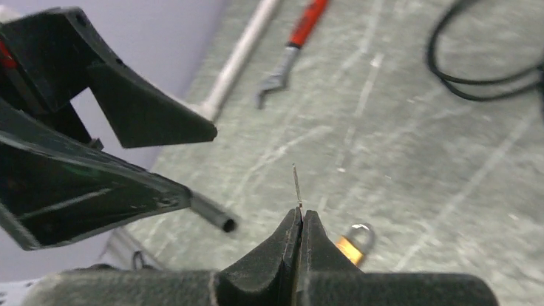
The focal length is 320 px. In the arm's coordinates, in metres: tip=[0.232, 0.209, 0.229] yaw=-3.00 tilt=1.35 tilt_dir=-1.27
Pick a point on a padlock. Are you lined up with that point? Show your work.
Padlock: at (354, 247)
Spot straight below the gripper: (441, 270)
Gap right in the image ≈ -0.093 m
Gap up in the image ≈ 0.033 m
Image right, in the arm's axes = (cos(yaw), sin(yaw)) = (cos(-3.00), sin(-3.00)) = (-0.990, -0.141)
Image up, in the arm's axes = (-sin(yaw), cos(yaw)) = (0.141, -0.990)
Move = gap right × image right + gap up × image up = -0.093 × (-0.990, -0.141) + 0.033 × (0.141, -0.990) = (0.097, -0.020) m
Goal = tip + move = (0.232, 0.209) + (0.097, -0.020) = (0.329, 0.189) m
Length of the move = √(0.097² + (-0.020)²) = 0.099 m
Lined up (within 0.02 m)? 0.099 ≥ 0.02, so no
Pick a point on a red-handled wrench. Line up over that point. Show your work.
Red-handled wrench: at (276, 83)
Spot straight below the gripper: (441, 270)
Gap right in the image ≈ -0.219 m
Gap up in the image ≈ 0.324 m
Image right, in the arm's axes = (cos(yaw), sin(yaw)) = (cos(-3.00), sin(-3.00)) = (-0.990, -0.141)
Image up, in the arm's axes = (-sin(yaw), cos(yaw)) = (0.141, -0.990)
Move = gap right × image right + gap up × image up = -0.219 × (-0.990, -0.141) + 0.324 × (0.141, -0.990) = (0.262, -0.290) m
Goal = tip + move = (0.232, 0.209) + (0.262, -0.290) = (0.494, -0.081) m
Length of the move = √(0.262² + (-0.290)²) = 0.391 m
Lined up already (within 0.02 m)? 0.391 ≥ 0.02, so no
